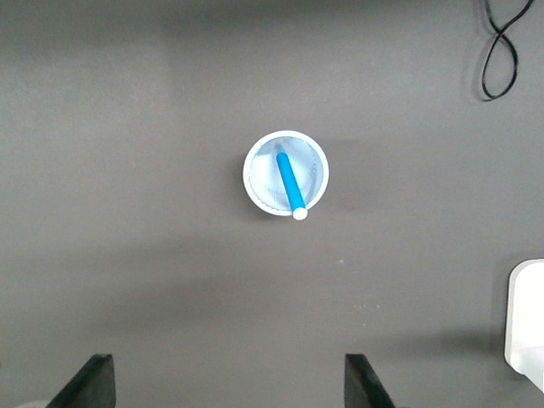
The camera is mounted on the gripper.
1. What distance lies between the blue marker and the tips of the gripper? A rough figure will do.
27 centimetres
